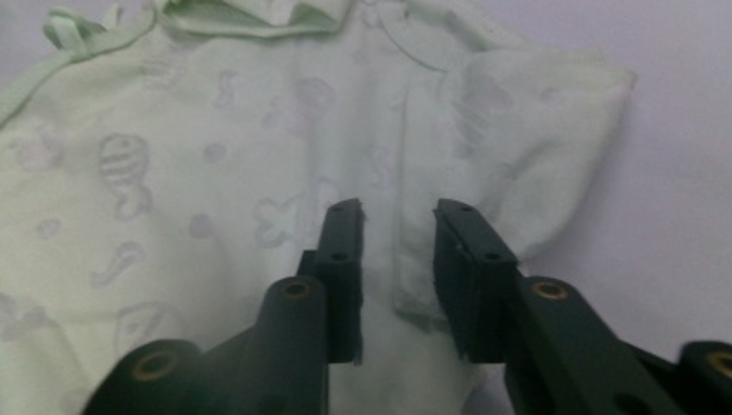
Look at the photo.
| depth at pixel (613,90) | 0.13 m |
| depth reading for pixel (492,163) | 0.13 m |
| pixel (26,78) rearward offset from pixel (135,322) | 0.05 m |
